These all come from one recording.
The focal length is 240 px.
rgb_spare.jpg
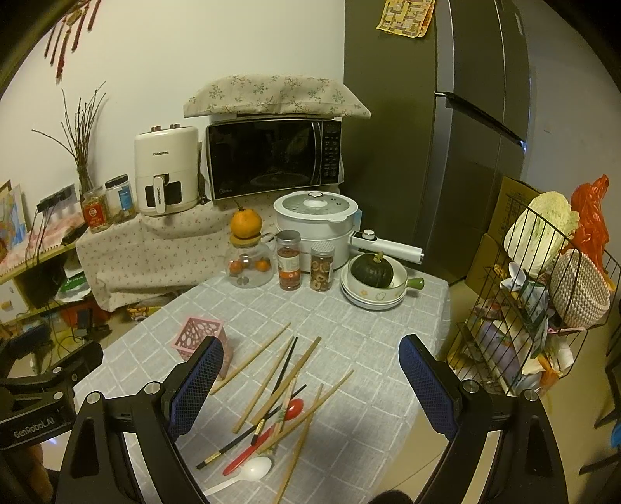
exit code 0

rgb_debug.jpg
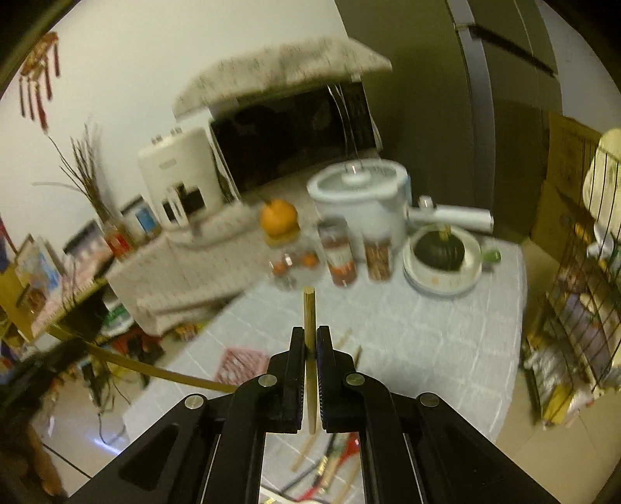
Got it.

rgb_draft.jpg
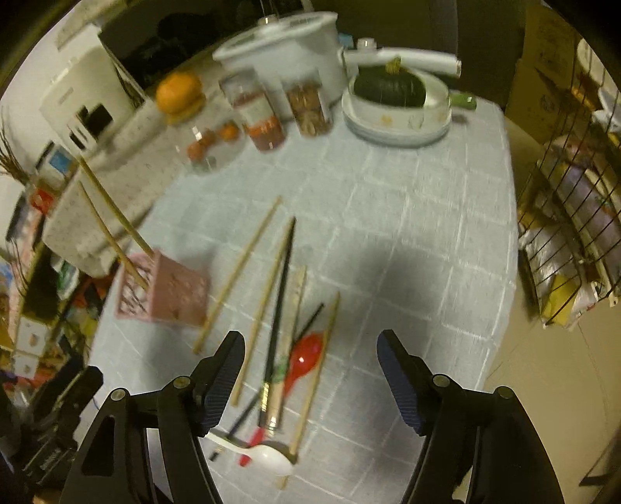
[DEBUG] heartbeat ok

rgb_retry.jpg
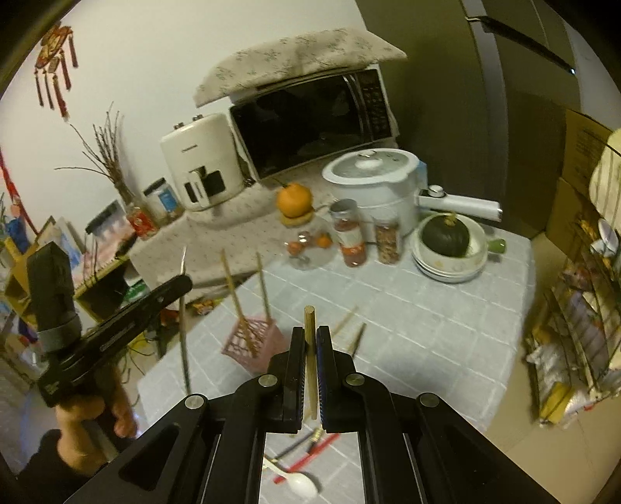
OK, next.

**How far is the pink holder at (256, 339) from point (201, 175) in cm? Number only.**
52.8

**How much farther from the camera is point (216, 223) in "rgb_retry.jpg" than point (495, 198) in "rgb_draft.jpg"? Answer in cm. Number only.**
48.9

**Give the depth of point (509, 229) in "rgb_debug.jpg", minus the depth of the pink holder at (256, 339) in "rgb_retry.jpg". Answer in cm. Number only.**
23.5

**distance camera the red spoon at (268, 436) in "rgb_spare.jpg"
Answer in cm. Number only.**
30.7

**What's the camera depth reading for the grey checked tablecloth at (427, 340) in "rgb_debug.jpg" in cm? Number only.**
36.1

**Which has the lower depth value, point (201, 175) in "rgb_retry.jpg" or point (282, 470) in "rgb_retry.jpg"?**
point (282, 470) in "rgb_retry.jpg"

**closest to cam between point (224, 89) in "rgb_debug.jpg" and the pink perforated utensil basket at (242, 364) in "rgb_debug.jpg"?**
pink perforated utensil basket at (242, 364) in "rgb_debug.jpg"

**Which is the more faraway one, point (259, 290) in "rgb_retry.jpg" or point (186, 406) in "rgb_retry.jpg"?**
point (259, 290) in "rgb_retry.jpg"

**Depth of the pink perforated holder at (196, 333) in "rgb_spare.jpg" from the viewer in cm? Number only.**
40.0

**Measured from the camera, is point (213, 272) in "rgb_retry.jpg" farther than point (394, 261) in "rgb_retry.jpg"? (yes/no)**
Yes.

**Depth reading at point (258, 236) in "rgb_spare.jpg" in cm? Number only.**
58.4

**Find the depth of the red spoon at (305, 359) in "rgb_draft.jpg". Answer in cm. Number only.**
22.6

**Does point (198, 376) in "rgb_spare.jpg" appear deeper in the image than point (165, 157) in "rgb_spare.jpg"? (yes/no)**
No.

